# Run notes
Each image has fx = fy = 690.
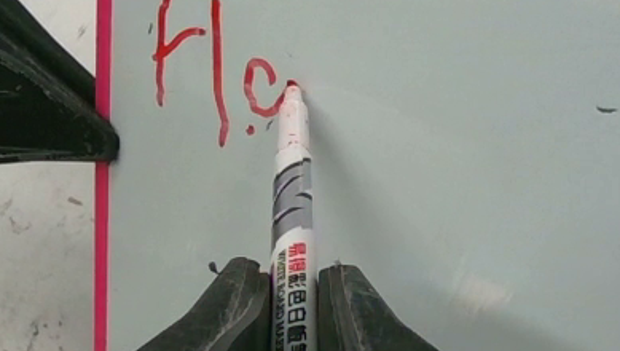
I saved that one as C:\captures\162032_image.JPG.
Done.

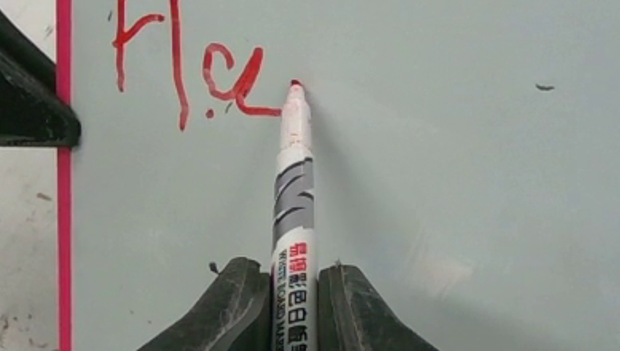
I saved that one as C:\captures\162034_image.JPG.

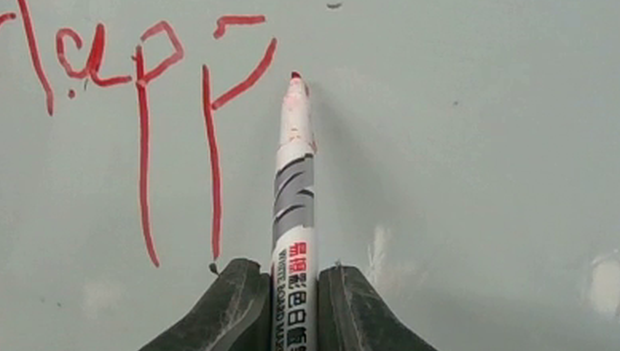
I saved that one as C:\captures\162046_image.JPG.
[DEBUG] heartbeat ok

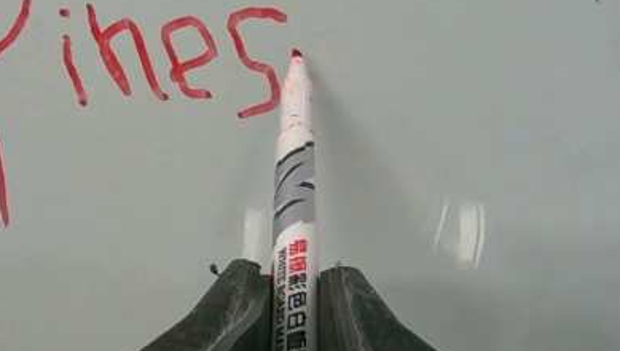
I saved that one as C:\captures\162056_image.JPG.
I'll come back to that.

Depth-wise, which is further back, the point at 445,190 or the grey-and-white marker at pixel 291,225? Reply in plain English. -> The farther one is the point at 445,190.
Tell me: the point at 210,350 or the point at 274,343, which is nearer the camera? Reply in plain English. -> The point at 210,350 is nearer.
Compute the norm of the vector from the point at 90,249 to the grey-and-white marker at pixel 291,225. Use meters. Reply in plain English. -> Best guess: 0.106m.
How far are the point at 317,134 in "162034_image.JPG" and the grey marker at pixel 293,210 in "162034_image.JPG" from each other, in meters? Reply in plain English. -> 0.046m or so.
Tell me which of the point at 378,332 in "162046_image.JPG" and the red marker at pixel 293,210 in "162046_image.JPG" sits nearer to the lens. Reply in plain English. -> Pretty sure it's the point at 378,332 in "162046_image.JPG".
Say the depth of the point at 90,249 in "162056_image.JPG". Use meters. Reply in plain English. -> About 0.229m from the camera.
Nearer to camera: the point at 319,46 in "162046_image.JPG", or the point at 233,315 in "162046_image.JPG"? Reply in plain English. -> The point at 233,315 in "162046_image.JPG" is closest.
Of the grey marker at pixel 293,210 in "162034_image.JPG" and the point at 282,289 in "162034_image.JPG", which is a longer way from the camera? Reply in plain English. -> The grey marker at pixel 293,210 in "162034_image.JPG".
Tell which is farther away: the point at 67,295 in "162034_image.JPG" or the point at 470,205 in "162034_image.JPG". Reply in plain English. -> The point at 67,295 in "162034_image.JPG", by depth.
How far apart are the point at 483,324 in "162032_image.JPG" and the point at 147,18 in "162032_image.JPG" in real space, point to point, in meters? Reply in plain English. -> Best guess: 0.134m.
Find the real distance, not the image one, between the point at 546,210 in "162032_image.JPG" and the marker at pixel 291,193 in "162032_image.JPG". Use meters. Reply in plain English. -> The distance is about 0.063m.
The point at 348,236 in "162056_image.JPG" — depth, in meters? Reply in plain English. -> About 0.213m.
